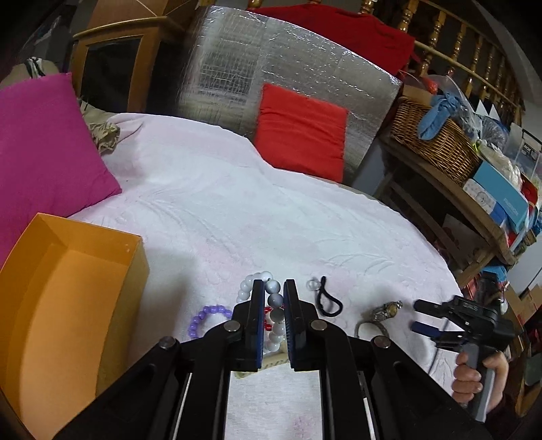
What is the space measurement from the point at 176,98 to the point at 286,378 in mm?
1046

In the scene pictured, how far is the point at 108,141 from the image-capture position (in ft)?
1.10

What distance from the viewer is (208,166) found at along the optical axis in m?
0.46

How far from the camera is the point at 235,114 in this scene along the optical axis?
2.731 feet

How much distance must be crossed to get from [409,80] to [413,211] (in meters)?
0.70

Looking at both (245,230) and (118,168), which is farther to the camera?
(118,168)

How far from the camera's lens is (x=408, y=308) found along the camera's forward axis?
1.047 ft

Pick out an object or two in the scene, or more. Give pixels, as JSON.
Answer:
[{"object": "white bracelet", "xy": [275, 306]}]

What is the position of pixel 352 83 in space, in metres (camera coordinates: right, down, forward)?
(0.381, -0.698, 0.731)

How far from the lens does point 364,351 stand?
0.06m

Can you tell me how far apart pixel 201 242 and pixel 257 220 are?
12.9cm

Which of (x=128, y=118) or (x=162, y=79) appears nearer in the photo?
(x=128, y=118)

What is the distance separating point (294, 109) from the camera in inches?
29.63

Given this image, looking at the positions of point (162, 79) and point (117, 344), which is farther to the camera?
point (162, 79)

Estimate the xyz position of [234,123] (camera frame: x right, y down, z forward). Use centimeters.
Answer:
(-16.6, -50.8, 86.0)

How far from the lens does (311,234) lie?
0.40 m

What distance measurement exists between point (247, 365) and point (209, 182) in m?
0.44

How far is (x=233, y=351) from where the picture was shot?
66mm
